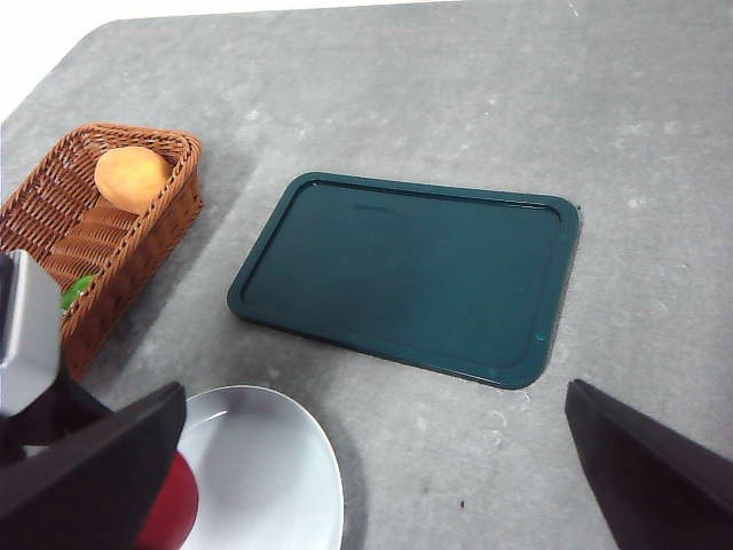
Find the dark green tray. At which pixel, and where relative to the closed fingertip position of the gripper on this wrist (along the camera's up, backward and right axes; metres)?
(412,276), offset (0.027, -0.290, 0.029)

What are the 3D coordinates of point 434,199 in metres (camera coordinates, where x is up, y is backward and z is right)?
(0.064, -0.452, 0.052)

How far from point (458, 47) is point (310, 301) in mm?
336

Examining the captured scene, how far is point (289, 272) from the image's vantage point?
44.9 cm

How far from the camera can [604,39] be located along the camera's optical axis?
0.510m

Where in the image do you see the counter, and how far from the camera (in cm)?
(641,138), 43.3 cm

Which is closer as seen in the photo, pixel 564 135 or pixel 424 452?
pixel 424 452

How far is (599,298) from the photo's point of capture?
1.203ft

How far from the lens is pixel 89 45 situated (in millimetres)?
817

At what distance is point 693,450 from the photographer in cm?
8.7

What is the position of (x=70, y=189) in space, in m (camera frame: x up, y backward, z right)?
(0.090, -0.556, -0.327)

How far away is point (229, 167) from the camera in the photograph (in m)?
0.556

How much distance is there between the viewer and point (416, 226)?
1.445 feet

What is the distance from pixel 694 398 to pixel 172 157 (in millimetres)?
474

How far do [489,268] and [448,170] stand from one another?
4.67 inches

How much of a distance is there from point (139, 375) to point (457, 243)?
11.35 inches

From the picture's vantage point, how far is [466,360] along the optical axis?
0.361 meters

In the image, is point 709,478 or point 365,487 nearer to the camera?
point 709,478

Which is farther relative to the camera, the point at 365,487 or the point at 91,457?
the point at 365,487
